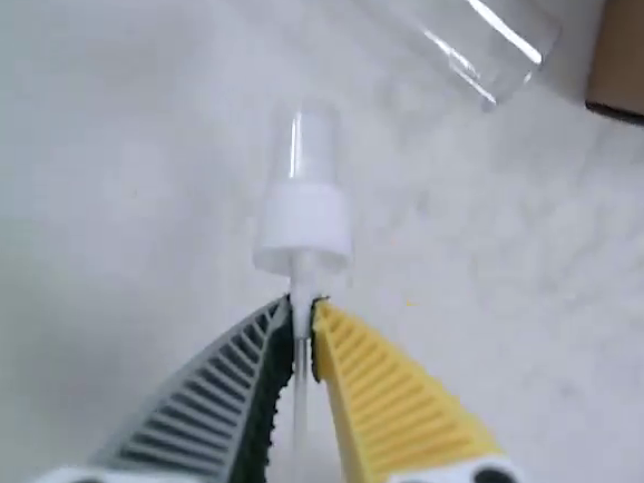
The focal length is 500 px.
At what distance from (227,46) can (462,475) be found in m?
0.179

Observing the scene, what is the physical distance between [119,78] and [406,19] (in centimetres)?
11.8

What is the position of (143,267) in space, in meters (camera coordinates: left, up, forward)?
(0.082, -0.012, 0.235)

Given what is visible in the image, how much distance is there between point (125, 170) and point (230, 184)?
4.5 cm

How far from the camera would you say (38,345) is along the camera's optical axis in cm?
24.8

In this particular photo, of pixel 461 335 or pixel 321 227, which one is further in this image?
pixel 461 335

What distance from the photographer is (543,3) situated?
18.9 centimetres

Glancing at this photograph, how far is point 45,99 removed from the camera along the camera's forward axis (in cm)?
21.3

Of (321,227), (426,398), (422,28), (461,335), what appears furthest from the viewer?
(461,335)

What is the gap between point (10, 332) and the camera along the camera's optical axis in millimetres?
246

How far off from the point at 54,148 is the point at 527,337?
22.9cm

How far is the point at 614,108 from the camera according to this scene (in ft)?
0.585

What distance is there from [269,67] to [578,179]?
5.41 inches

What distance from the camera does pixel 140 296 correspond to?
240 mm

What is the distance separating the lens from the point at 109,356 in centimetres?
25.0

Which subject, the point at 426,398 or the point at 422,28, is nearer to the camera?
the point at 426,398

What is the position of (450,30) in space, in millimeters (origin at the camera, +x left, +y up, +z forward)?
(-50, 82, 194)

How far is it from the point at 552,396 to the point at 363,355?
179 millimetres

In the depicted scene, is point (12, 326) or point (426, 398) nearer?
point (426, 398)

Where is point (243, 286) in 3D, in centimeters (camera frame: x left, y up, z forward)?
(3.7, -2.1, 23.5)

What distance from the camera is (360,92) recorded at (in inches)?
8.02

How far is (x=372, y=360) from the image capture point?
10.9 cm

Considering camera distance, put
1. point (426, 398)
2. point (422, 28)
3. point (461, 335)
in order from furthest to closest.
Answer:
point (461, 335), point (422, 28), point (426, 398)
